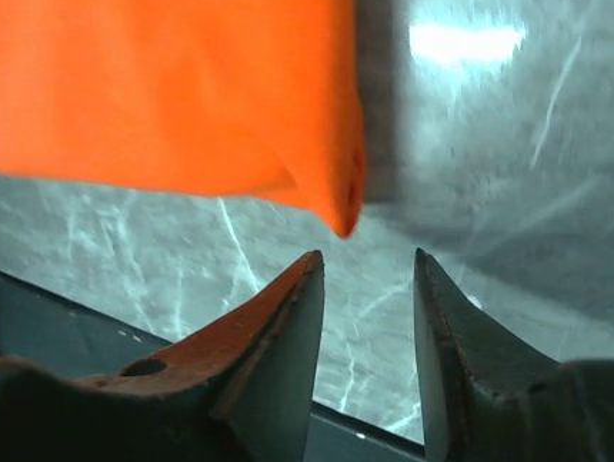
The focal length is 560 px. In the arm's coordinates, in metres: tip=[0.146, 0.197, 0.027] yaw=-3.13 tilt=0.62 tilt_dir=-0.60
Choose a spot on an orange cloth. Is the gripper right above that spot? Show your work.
Orange cloth: at (136, 19)
Where the gripper would land: (399, 233)
Offset right in the picture ≈ -0.067 m
Offset up in the picture ≈ 0.058 m
Picture right, in the arm's axes = (cos(yaw), sin(yaw)) = (cos(-3.13), sin(-3.13)) = (-1.000, -0.012)
Picture up, in the arm's axes = (-sin(yaw), cos(yaw)) = (0.012, -1.000)
Move = offset right × picture right + offset up × picture up = -0.067 × (-1.000, -0.012) + 0.058 × (0.012, -1.000) = (0.068, -0.057) m
New position = tip + move = (0.146, 0.197) + (0.068, -0.057) = (0.214, 0.140) m
Length of the move = √(0.068² + (-0.057)²) = 0.089 m
Lined up (within 0.02 m)? 0.089 ≥ 0.02, so no
